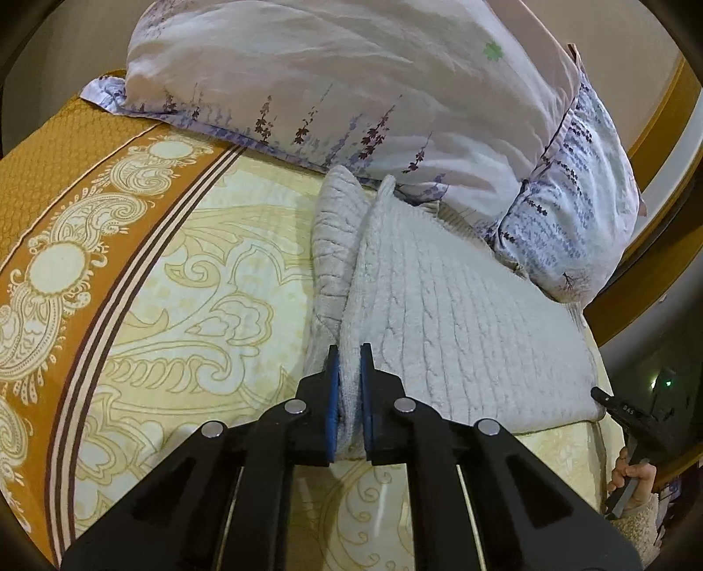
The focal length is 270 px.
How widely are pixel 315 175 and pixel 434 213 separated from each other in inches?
5.41

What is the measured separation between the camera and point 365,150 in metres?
0.24

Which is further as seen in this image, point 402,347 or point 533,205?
point 533,205

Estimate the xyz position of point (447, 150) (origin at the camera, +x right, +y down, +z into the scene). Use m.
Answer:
(0.104, -0.143, 0.252)

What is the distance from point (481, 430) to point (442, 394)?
0.07 meters

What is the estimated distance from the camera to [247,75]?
0.17m

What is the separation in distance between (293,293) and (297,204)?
9.0cm

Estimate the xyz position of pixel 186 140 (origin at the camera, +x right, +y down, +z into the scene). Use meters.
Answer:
(-0.157, -0.138, 0.198)

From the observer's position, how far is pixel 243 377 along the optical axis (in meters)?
0.11

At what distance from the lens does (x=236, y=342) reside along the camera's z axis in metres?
0.12

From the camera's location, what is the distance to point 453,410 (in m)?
0.13

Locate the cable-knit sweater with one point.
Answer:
(462, 308)

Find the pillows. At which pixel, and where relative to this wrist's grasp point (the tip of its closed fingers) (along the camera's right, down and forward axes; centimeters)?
[352, 88], offset (0.2, -20.0, 5.5)

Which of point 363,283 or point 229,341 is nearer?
point 229,341

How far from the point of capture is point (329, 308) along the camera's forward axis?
146mm

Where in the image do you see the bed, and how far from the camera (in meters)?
(185, 281), 0.123 meters

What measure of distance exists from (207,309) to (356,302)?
77 millimetres

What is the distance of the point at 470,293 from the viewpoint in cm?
21.3

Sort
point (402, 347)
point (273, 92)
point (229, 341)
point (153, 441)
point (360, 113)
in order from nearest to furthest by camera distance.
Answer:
1. point (153, 441)
2. point (229, 341)
3. point (402, 347)
4. point (273, 92)
5. point (360, 113)

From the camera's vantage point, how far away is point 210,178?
7.11 inches
